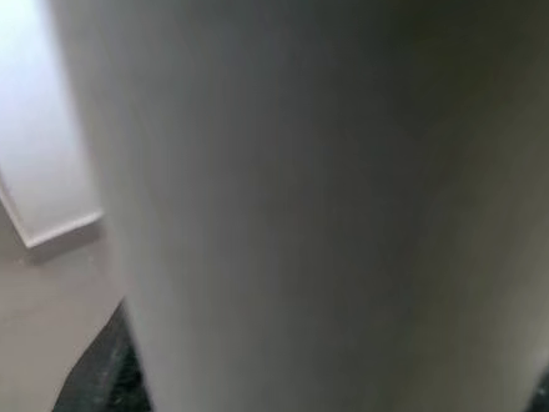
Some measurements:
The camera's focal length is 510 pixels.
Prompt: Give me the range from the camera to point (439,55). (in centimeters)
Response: 4.0 cm.

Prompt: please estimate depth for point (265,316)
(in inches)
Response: 2.0 in.

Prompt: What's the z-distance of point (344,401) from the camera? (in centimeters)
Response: 5.5 cm.

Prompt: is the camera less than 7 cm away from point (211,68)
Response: Yes.

